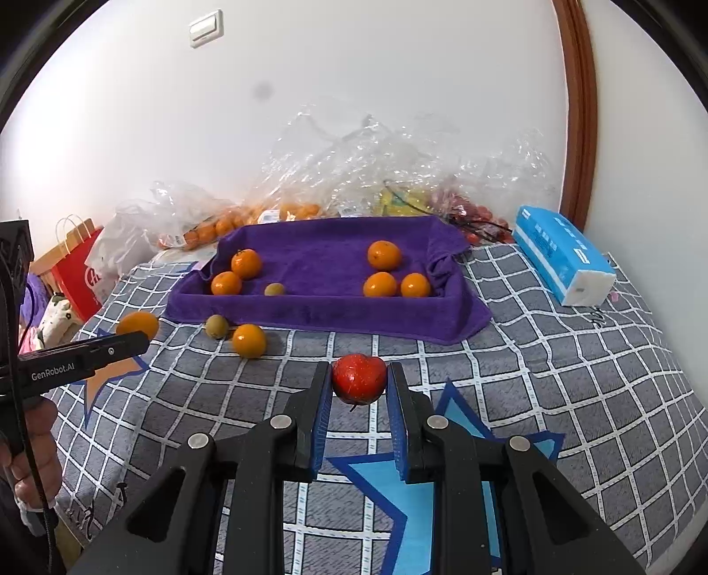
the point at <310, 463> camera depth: 6.6 cm
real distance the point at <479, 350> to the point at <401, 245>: 21.9 cm
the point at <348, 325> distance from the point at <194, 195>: 40.2 cm
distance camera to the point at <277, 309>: 27.1 cm
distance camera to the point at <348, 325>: 26.4 cm
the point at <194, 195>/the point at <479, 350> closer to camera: the point at <479, 350>
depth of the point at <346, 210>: 44.5 cm
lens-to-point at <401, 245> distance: 39.8 cm
